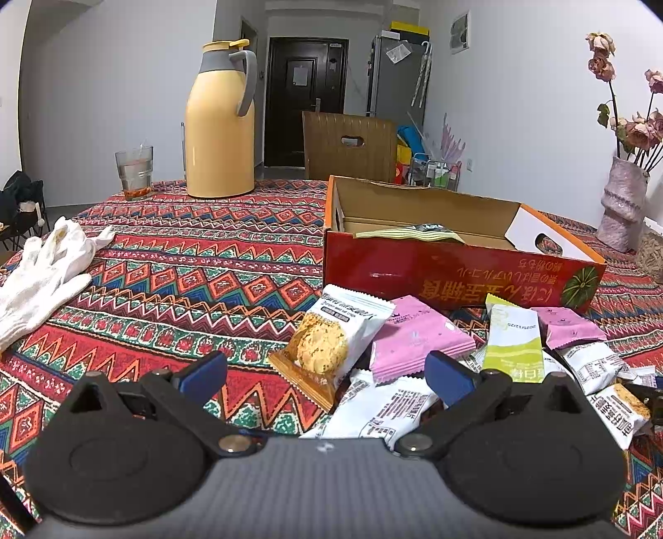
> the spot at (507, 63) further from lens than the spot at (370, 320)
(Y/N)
Y
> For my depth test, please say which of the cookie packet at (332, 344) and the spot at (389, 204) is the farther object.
the spot at (389, 204)
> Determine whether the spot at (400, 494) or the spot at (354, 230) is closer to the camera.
the spot at (400, 494)
